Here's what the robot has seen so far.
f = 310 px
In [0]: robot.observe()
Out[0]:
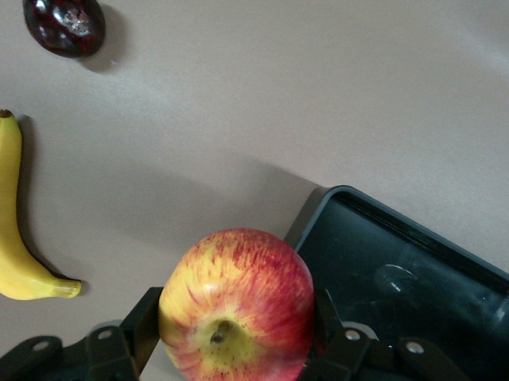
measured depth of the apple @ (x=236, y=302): 5 in
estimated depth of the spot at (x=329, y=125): 11 in
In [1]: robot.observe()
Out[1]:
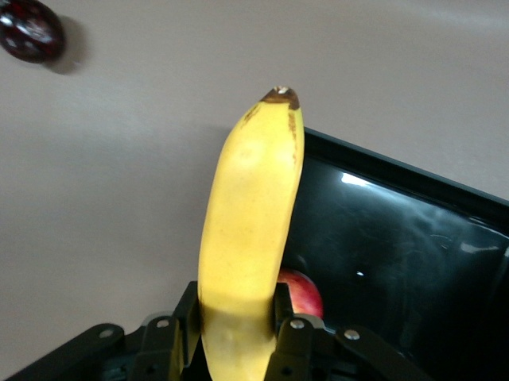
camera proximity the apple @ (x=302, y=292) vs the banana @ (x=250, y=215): the banana
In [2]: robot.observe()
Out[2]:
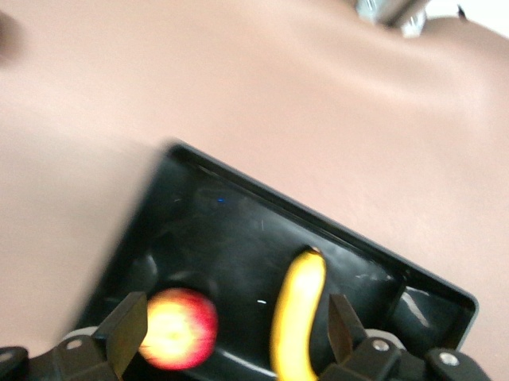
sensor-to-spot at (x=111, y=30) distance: 14 in
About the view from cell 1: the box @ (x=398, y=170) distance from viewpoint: 10 in
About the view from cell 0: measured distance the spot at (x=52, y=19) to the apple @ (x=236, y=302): 11 in
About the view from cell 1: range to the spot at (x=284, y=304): 5 in
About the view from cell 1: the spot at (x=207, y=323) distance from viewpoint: 6 in
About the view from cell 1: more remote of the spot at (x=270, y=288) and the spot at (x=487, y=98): the spot at (x=487, y=98)
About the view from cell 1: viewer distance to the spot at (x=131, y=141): 14 in
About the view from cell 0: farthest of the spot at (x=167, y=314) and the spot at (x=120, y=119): the spot at (x=120, y=119)
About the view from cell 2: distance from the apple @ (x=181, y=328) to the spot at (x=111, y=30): 13 in
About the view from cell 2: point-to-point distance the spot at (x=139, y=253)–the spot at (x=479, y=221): 16 in
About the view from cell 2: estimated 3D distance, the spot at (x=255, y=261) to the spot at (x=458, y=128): 12 in
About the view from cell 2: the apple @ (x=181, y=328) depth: 11 in
